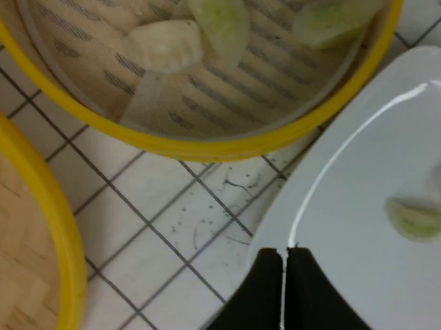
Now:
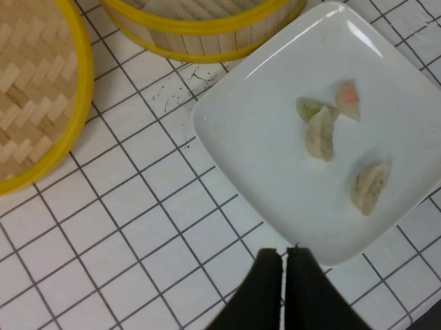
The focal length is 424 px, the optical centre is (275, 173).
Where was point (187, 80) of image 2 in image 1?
[218, 192]
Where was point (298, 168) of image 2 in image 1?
[405, 306]
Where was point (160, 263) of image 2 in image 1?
out of view
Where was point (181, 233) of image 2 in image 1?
out of view
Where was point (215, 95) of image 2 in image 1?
[272, 223]
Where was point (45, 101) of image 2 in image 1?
[9, 285]
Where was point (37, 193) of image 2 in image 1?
out of view
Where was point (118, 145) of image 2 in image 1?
[137, 314]
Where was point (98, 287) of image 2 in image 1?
out of view
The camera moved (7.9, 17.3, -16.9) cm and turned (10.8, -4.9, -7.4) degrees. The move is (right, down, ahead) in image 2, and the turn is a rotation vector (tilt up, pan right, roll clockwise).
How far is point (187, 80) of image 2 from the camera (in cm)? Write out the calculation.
In image 1: (218, 192)
Lens distortion: small
Without the rotation = (218, 192) rotated by (-10.8, 4.9, 7.4) degrees = (246, 268)
Shift in y = 268 - 80 = 188 px
Pixels from centre = 268 - 173 = 95 px
Depth = (focal length * move down - pixels from centre * move ahead) / shift = (424 * 17.3 - 95 * (-16.9)) / 188 = (7335.2 - (-1605.5)) / 188 = 8940.7 / 188 = 47.6 cm
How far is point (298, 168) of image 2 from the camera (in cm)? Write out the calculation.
In image 1: (405, 306)
Lens distortion: small
Without the rotation = (405, 306) rotated by (-10.8, 4.9, 7.4) degrees = (433, 427)
Shift in y = 427 - 168 = 259 px
Pixels from centre = 427 - 173 = 254 px
Depth = (focal length * move down - pixels from centre * move ahead) / shift = (424 * 17.3 - 254 * (-16.9)) / 259 = (7335.2 - (-4292.6)) / 259 = 11627.8 / 259 = 44.9 cm
